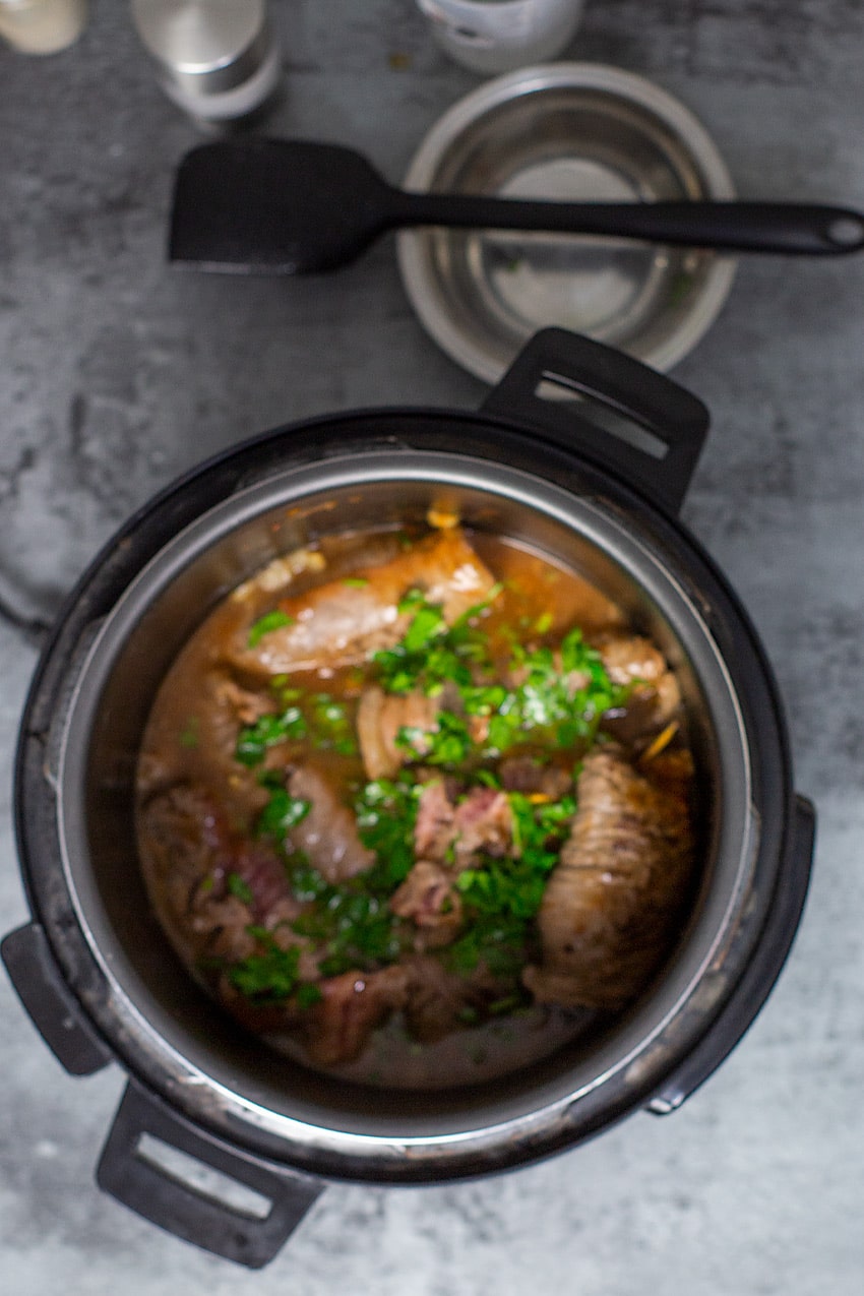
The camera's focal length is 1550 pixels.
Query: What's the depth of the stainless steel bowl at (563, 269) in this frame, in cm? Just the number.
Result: 66.8
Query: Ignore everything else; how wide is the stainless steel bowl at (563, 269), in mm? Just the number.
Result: 144
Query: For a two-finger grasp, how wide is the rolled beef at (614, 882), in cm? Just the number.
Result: 4.8
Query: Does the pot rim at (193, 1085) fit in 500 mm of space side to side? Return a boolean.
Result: True
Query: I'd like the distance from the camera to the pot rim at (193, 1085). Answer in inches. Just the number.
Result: 21.2
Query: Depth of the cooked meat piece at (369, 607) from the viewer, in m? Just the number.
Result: 0.594
